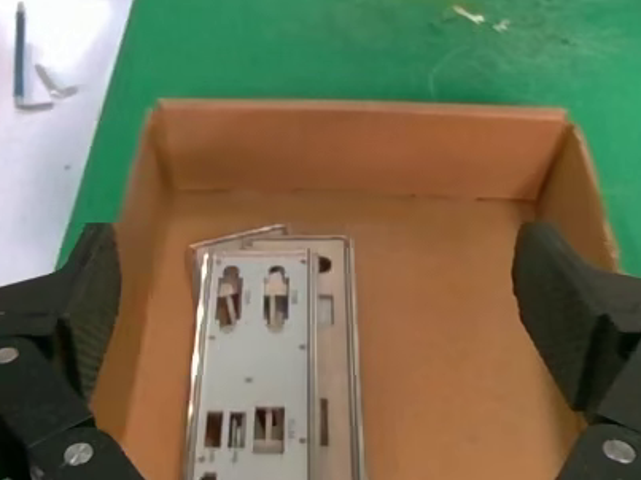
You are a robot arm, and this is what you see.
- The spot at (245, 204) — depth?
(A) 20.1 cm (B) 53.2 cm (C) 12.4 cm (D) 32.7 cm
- D
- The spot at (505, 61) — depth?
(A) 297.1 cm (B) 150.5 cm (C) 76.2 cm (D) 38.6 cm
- D
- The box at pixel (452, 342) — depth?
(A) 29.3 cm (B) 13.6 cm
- A
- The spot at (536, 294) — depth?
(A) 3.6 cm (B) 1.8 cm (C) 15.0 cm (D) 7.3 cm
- C
